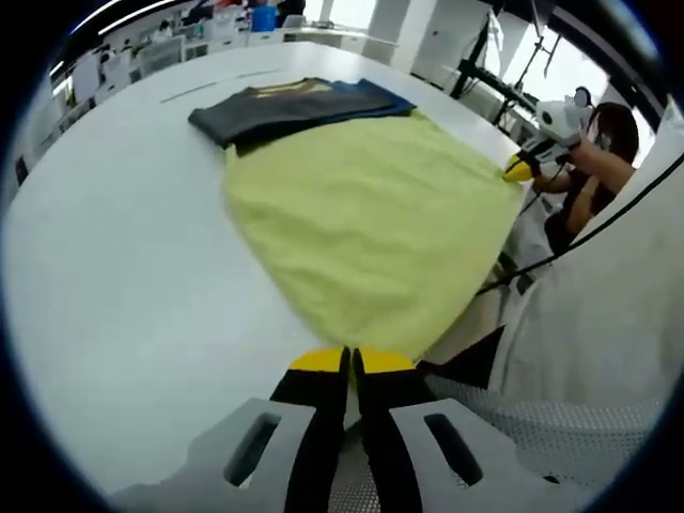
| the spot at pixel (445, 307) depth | 157 mm |
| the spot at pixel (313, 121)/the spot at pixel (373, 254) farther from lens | the spot at pixel (313, 121) |
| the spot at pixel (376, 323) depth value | 140 mm |
